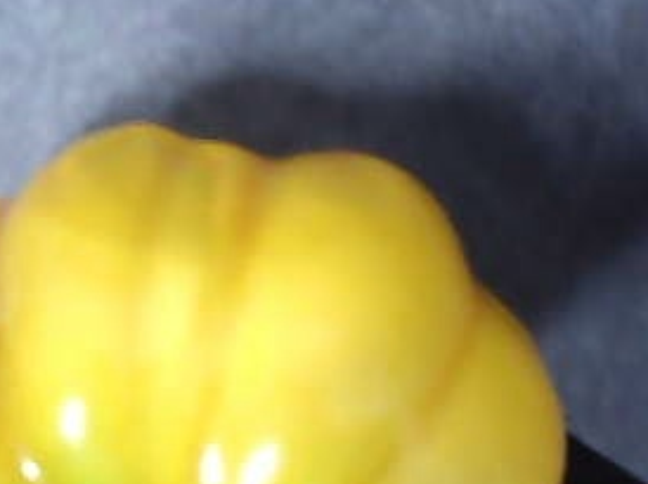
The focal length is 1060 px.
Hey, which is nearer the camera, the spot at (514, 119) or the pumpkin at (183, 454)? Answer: The pumpkin at (183, 454)
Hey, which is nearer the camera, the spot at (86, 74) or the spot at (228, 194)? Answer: The spot at (228, 194)
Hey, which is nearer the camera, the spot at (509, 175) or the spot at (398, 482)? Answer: The spot at (398, 482)
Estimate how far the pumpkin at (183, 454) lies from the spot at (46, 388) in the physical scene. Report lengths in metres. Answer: 0.012 meters
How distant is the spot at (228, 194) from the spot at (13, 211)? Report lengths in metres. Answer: 0.020 meters
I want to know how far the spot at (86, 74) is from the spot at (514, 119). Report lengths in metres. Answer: 0.051 meters
